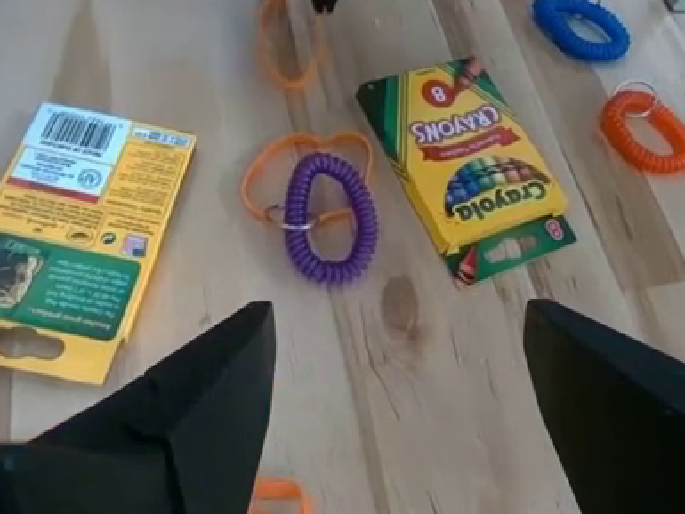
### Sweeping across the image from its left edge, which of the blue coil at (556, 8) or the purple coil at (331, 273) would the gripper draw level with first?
the purple coil

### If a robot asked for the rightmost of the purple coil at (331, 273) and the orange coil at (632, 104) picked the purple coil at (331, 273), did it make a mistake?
yes

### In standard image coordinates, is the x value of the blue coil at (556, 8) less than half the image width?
no

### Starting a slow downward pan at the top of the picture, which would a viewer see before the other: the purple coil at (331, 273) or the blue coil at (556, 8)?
the blue coil

